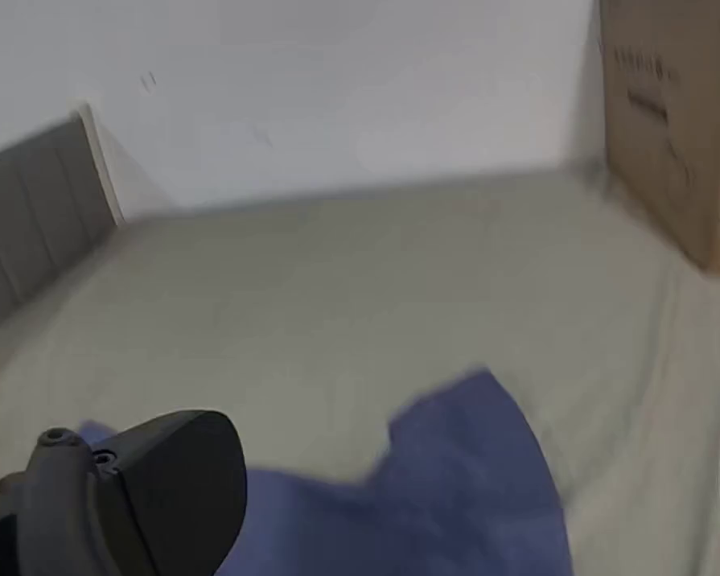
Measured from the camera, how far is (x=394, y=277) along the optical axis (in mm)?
785

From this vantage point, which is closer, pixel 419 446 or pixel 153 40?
pixel 419 446

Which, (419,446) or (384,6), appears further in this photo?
(384,6)

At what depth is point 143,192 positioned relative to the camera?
1.38 m

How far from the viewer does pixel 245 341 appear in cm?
71.2

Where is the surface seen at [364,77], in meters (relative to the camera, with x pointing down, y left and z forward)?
(-0.525, 0.004, 1.079)

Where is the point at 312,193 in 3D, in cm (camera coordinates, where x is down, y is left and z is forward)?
(-25.7, 13.6, 126.1)

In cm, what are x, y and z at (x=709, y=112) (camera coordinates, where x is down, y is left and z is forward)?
(-24.0, -49.5, 48.4)

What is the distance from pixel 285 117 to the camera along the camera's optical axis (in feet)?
3.85

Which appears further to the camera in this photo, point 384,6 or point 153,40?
point 153,40

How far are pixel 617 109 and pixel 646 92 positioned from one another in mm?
197

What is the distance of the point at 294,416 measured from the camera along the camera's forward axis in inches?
22.02

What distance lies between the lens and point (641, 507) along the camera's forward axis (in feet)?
1.11

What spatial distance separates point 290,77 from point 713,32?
98.7 cm

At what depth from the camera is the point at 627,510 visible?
34.0 centimetres

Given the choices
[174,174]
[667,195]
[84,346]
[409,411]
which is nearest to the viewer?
[409,411]

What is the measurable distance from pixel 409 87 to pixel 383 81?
6.8 cm

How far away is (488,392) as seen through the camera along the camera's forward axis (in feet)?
1.62

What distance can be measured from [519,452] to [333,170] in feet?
3.18

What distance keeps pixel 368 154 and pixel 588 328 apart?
0.80 metres

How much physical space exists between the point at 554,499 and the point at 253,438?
34.3cm

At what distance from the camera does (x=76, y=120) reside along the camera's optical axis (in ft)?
3.96

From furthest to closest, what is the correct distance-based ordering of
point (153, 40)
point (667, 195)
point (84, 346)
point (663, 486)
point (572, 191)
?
point (153, 40), point (572, 191), point (84, 346), point (667, 195), point (663, 486)
